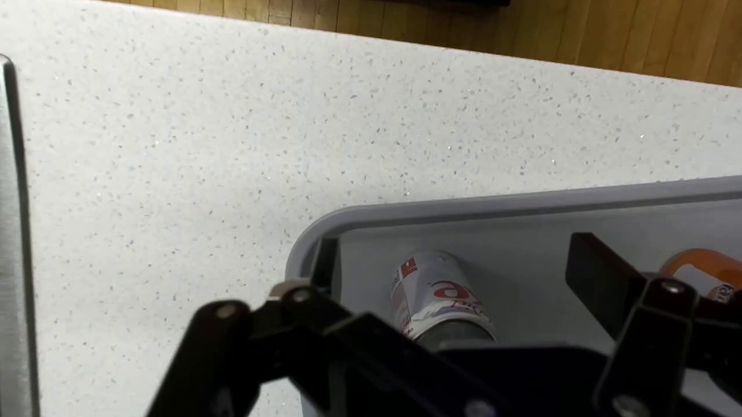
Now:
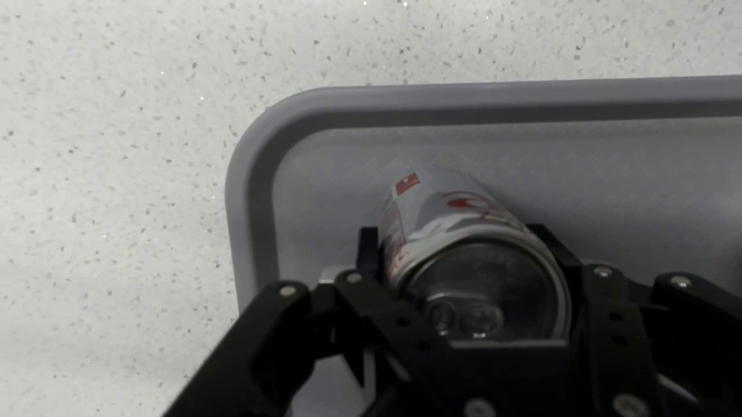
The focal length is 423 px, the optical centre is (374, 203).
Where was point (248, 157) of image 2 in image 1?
[302, 254]
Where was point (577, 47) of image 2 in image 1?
[521, 167]
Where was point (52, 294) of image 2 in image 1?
[159, 351]
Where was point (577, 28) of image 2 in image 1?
[520, 155]
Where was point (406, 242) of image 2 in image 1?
[411, 320]
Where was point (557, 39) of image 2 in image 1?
[508, 162]
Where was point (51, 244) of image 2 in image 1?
[160, 316]
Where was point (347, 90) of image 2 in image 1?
[367, 207]
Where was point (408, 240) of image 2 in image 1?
[412, 319]
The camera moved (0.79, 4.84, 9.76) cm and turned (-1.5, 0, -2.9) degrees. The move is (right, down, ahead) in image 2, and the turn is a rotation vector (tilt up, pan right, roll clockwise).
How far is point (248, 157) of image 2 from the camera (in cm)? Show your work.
Same point in image 1: (302, 254)
Lens distortion: small
Without the rotation = (302, 254) rotated by (1.5, 0, 2.9) degrees = (300, 239)
Shift in y = 239 - 157 = 82 px
Pixels from centre = 239 - 203 = 36 px
Depth = (focal length · move down - pixels from centre · move ahead) / shift = (423 · 4.84 - 36 · 9.76) / 82 = (2047.32 - 351.36) / 82 = 1695.96 / 82 = 20.7 cm
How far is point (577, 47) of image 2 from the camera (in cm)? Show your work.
Same point in image 1: (521, 167)
Lens distortion: small
Without the rotation = (521, 167) rotated by (1.5, 0, 2.9) degrees = (523, 163)
Shift in y = 163 - 47 = 116 px
Pixels from centre = 163 - 203 = -40 px
Depth = (focal length · move down - pixels from centre · move ahead) / shift = (423 · 4.84 - (-40) · 9.76) / 116 = (2047.32 - (-390.4)) / 116 = 2437.72 / 116 = 21.0 cm
